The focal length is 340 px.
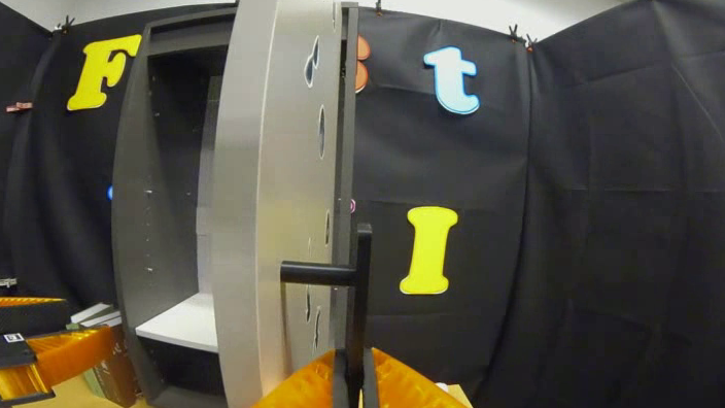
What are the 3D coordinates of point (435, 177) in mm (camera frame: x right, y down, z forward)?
(228, -92, 1012)

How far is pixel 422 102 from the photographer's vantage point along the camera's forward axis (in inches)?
39.60

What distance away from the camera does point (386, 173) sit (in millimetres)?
981

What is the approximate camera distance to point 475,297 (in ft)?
3.42

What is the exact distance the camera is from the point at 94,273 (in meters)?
0.53

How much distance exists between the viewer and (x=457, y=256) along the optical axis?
3.375 ft

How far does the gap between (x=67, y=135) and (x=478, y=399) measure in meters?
1.61

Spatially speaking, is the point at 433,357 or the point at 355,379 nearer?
the point at 355,379

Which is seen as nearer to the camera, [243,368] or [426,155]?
[243,368]

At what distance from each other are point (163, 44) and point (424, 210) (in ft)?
2.90

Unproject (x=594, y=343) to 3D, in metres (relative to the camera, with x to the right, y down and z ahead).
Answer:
(0.722, 0.485, 0.746)

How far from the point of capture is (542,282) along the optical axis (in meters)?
0.96

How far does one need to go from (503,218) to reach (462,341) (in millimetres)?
505

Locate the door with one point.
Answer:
(269, 181)

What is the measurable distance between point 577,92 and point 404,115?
0.62 metres

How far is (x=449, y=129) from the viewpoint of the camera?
1.02 m

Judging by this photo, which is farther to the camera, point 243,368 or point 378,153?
point 378,153

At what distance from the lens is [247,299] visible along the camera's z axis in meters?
0.08
